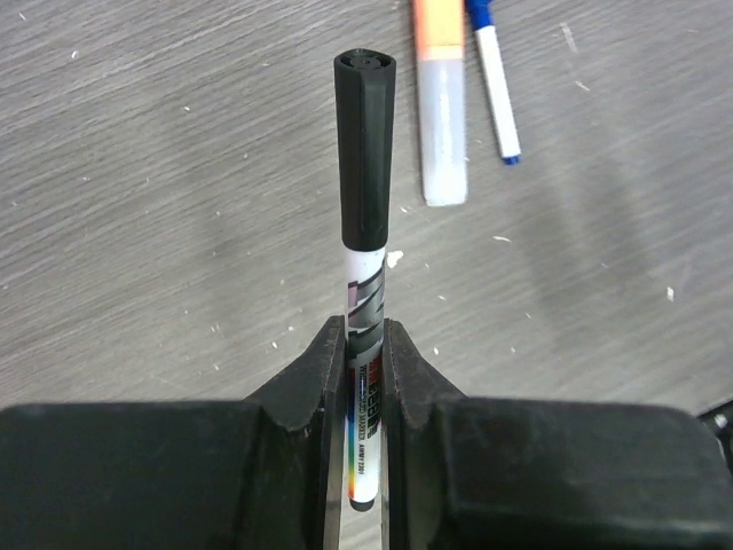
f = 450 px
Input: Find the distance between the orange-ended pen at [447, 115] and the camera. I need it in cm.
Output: 22.5 centimetres
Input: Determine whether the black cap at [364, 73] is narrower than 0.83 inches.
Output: yes
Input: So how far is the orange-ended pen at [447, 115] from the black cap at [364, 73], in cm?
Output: 15.2 centimetres
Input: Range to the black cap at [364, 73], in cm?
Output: 8.5 centimetres
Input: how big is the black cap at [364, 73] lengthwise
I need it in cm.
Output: 4.1 centimetres
